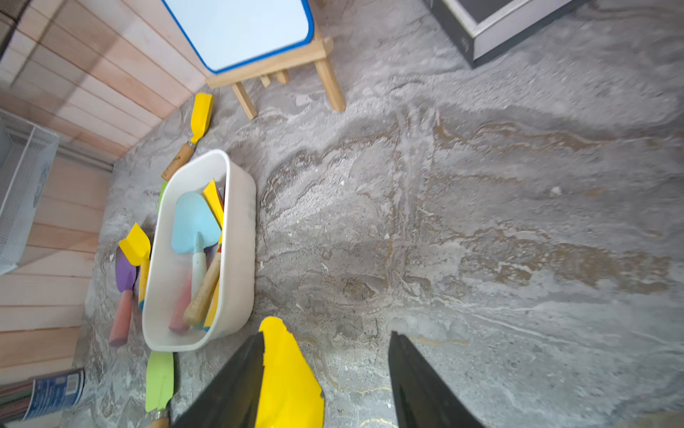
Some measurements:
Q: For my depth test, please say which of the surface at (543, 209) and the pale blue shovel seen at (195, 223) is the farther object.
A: pale blue shovel seen at (195, 223)
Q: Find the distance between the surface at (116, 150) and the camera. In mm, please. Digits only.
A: 735
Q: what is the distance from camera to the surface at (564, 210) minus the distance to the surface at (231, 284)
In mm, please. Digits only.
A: -90
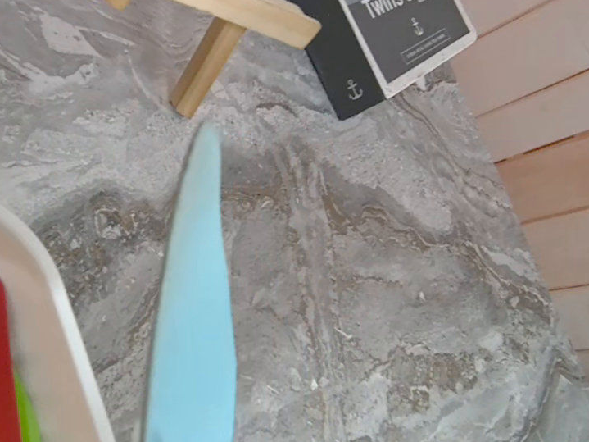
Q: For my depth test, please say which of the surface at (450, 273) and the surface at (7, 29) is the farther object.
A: surface at (450, 273)
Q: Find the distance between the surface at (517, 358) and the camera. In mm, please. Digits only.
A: 555
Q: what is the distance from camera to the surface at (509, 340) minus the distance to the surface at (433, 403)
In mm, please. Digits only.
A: 102
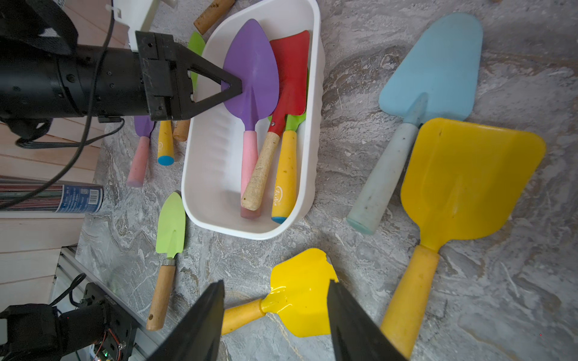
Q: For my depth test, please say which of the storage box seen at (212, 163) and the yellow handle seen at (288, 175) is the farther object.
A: storage box
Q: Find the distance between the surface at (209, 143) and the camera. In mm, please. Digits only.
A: 281
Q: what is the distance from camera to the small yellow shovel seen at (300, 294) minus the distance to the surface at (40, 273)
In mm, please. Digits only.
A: -308
